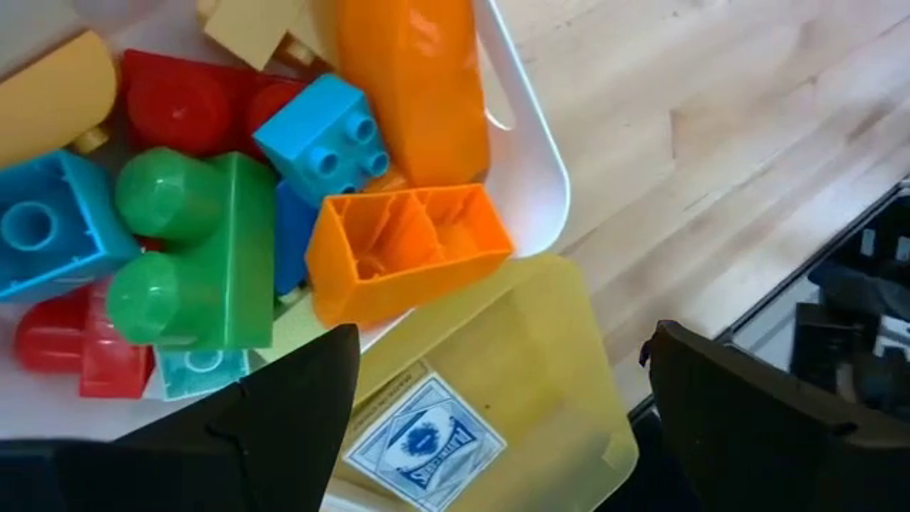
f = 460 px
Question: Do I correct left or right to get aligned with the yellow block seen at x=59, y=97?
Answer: Left

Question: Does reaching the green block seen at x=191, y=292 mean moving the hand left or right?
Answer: Left

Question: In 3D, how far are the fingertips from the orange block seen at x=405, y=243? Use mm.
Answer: Around 69 millimeters

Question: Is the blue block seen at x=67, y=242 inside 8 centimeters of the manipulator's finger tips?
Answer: Nope

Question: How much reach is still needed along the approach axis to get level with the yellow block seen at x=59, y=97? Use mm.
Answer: Around 40 millimeters

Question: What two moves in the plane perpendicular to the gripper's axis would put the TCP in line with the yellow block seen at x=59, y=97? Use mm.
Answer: Left: 124 millimeters and up: 55 millimeters

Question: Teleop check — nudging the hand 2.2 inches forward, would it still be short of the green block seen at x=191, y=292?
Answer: Nope

